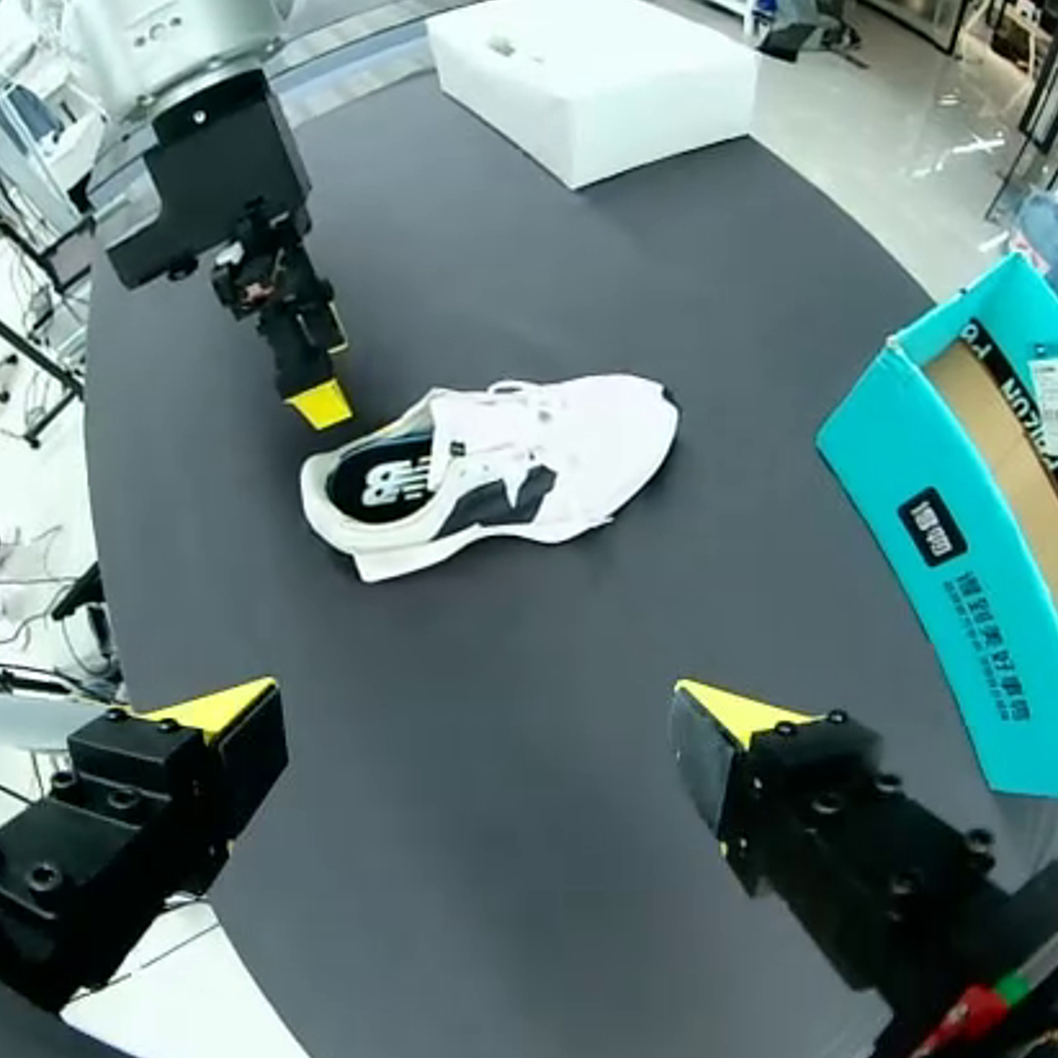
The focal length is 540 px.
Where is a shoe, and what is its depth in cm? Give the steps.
Pixel: (518, 459)
Endpoints: (303, 507), (676, 428)
Size in the image = √((676 − 303)² + (507 − 428)²) = 381 px
Real size ≈ 28.5 cm
Distance = focal length × real size ÷ size in the image = 540 × 28.5 ÷ 381 = 40.4 cm
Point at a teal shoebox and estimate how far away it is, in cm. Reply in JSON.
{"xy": [917, 454], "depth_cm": 28.9}
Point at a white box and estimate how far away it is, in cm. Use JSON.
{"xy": [590, 78], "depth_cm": 43.3}
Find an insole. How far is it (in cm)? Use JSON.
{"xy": [379, 485], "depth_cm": 39.0}
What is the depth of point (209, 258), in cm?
63.3
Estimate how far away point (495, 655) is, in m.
0.400
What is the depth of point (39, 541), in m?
1.496
